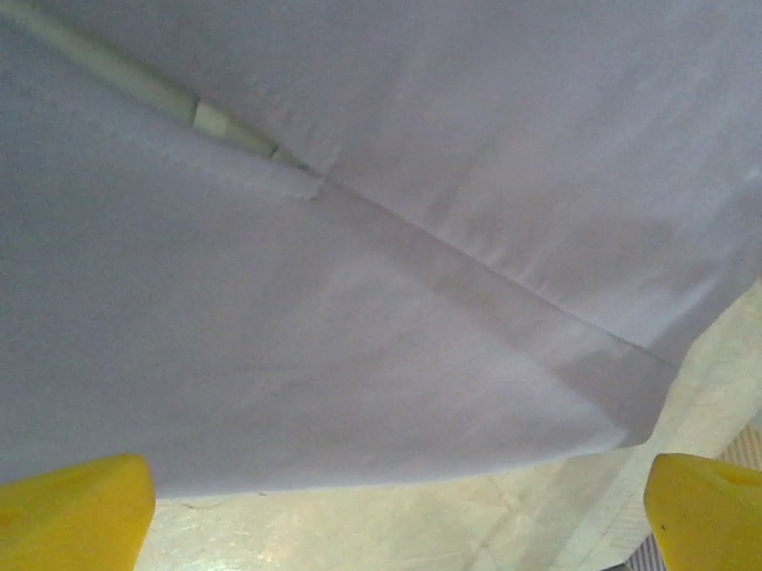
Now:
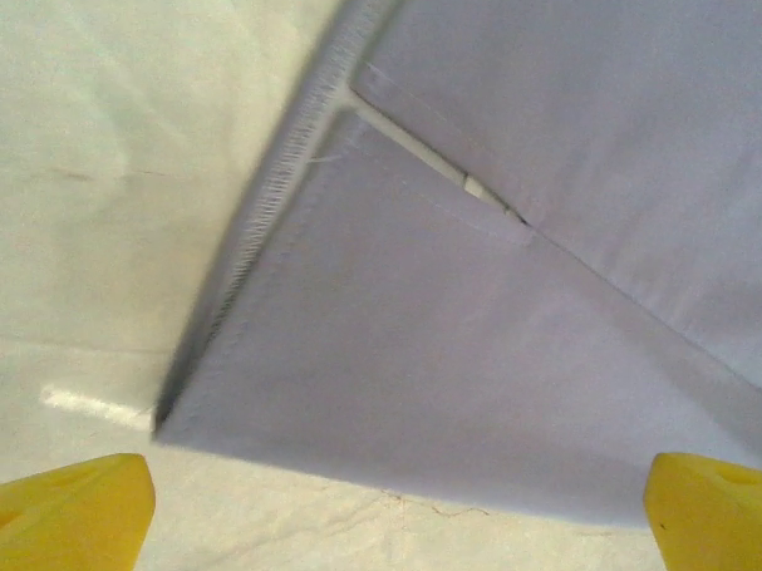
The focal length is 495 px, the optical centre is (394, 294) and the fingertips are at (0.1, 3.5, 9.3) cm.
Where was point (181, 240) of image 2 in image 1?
out of view
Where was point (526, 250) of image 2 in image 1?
[310, 204]
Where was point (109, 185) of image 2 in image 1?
out of view
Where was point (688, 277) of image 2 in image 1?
[543, 223]
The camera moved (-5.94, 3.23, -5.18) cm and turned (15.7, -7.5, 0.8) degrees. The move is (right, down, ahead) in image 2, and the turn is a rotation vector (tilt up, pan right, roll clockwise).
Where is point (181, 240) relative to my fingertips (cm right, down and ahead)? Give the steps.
Same point in image 1: out of view, so can't triangulate
Depth by eye ≈ 14.8 cm
Right of the camera = (x − centre x) × depth ÷ focal length = (181 − 394) × 14.8 ÷ 495 = -6.4 cm
Down from the camera = (y − centre y) × depth ÷ focal length = (240 − 294) × 14.8 ÷ 495 = -1.6 cm
Offset = (right, down, depth) − fingertips = (-6.4, -1.6, 14.8) − (0.1, 3.5, 9.3) = (-6.5, -5.1, 5.5) cm
If I closed now, would that point be between the fingertips? no
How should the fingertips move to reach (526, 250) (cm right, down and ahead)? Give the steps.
Same point in image 1: (310, 204)
Lens distortion: small
Without the rotation = (310, 204) rotated by (-15.7, 7.5, -0.8) degrees = (376, 342)
Shift in x = 376 − 526 = -150 px
Pixels from centre = 376 − 394 = -18 px
Depth = (focal length × move right − pixels from centre × move ahead) ÷ shift = (495 × (-5.94) − (-18) × (-5.18)) ÷ (-150) = (-2940.3 − 93.24) ÷ (-150) = -3033.54 ÷ (-150) = 20.2 cm
Right of the camera = (x − centre x) × depth ÷ focal length = (526 − 394) × 20.2 ÷ 495 = 5.4 cm
Down from the camera = (y − centre y) × depth ÷ focal length = (250 − 294) × 20.2 ÷ 495 = -1.8 cm
Offset = (right, down, depth) − fingertips = (5.4, -1.8, 20.2) − (0.1, 3.5, 9.3) = (5.3, -5.3, 10.9) cm
If I closed now, would that point be between the fingertips? no
